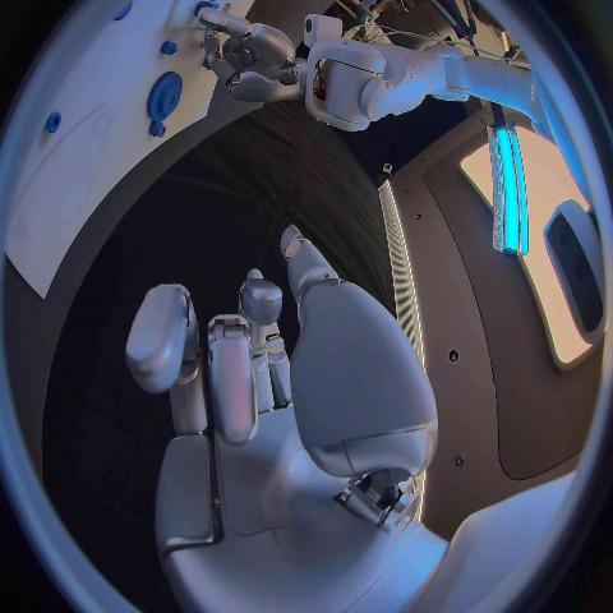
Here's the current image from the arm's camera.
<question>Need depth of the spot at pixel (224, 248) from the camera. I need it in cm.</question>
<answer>~70.8 centimeters.</answer>
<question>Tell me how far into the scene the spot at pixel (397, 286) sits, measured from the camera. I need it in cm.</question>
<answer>~163.5 centimeters.</answer>
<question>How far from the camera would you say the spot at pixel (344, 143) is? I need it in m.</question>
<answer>~2.112 meters.</answer>
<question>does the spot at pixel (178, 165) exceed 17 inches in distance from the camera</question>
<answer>Yep.</answer>
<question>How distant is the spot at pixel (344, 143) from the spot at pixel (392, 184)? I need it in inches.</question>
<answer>~39.7 inches.</answer>
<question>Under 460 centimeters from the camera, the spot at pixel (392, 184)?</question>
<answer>Yep.</answer>
